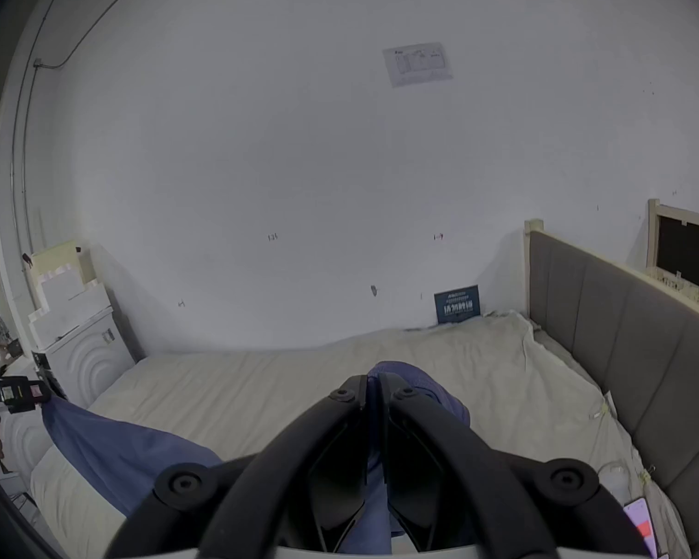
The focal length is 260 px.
Compare pixel (219, 276) with pixel (497, 384): which one is closer to the camera?
=> Pixel (497, 384).
Is pixel (228, 57) out past 30 cm from the camera? True or false?
=> True.
Need to know how much deeper pixel (178, 390) is than pixel (607, 295).
=> 52.7 cm.
Can you tell if pixel (195, 151) is more than 40 cm away from the camera? True or false?
=> True.
Find the depth of pixel (289, 129).
=> 82.6 cm.
